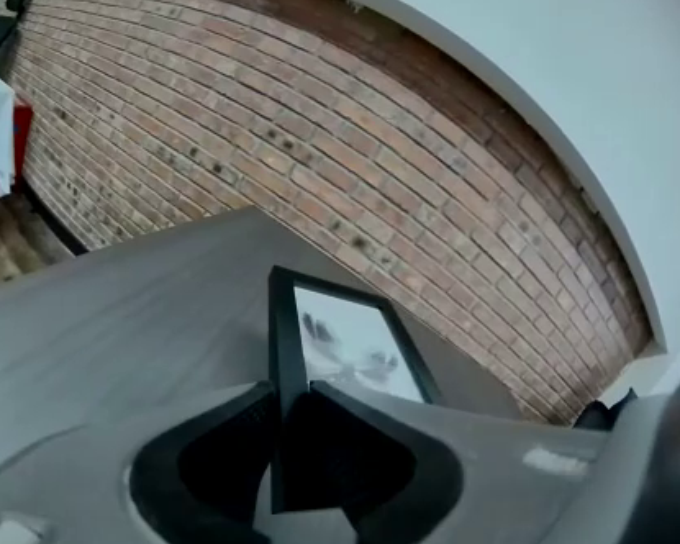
So how far away from us is point 321,176 in this picture? Report lengths in m. 0.704
Point to a brick wall, then give the depth in m. 318,126, 0.658 m
